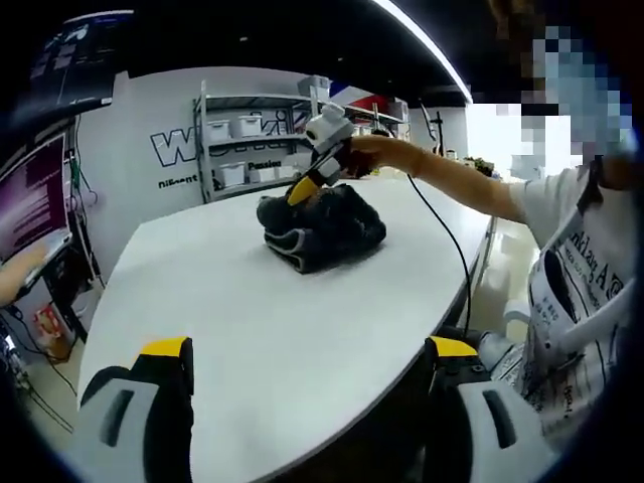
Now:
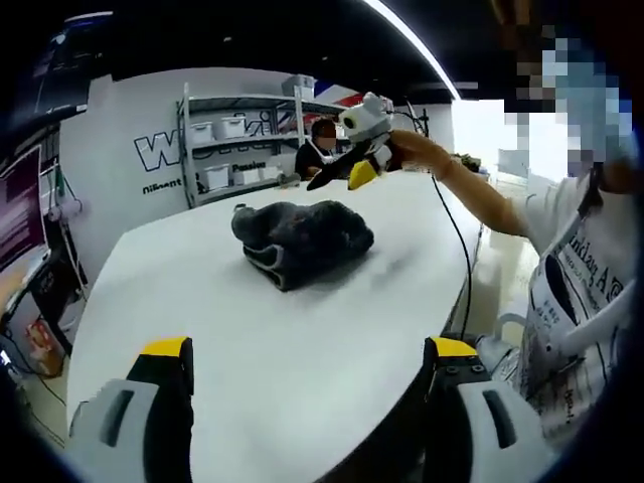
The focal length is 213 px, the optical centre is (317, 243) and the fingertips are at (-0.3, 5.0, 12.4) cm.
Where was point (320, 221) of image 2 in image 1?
[337, 205]
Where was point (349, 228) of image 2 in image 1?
[364, 218]
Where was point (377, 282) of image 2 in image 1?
[389, 270]
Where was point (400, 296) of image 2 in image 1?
[410, 282]
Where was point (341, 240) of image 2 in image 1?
[357, 229]
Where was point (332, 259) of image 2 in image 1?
[348, 247]
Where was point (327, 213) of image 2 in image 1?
[343, 197]
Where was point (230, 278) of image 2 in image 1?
[249, 264]
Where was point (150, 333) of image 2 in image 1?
[165, 321]
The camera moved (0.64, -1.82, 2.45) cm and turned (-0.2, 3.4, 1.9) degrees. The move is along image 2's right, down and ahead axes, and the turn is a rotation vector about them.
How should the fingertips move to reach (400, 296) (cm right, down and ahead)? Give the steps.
In image 1: (410, 282)
Lens distortion: small
Corrected for the turn = (410, 282) rotated by (0.2, -3.4, -1.9) degrees = (396, 277)
Parallax in y = 277 - 296 = -19 px
Pixels from centre = 277 - 243 = 34 px
Depth = (focal length * move down - pixels from centre * move ahead) / parallax = (213 * (-1.82) - 34 * 2.45) / (-19) = (-387.66 - 83.3) / (-19) = -470.96 / (-19) = 24.8 cm
Right of the camera ~ 10.6 cm
Down from the camera ~ 6.6 cm
From the fingertips = (right, down, depth) - fingertips = (10.6, 6.6, 24.8) - (-0.3, 5.0, 12.4) = (10.9, 1.6, 12.4) cm
Would the fingertips close on that exact spot? no
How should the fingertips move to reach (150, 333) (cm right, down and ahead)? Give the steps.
In image 1: (165, 321)
Lens distortion: too large to triangulate
Depth by eye ~ 19.0 cm
Right of the camera ~ -21.2 cm
Down from the camera ~ 11.4 cm
From the fingertips = (right, down, depth) - fingertips = (-21.2, 11.4, 19.0) - (-0.3, 5.0, 12.4) = (-20.9, 6.4, 6.6) cm
Would the fingertips close on that exact spot? no
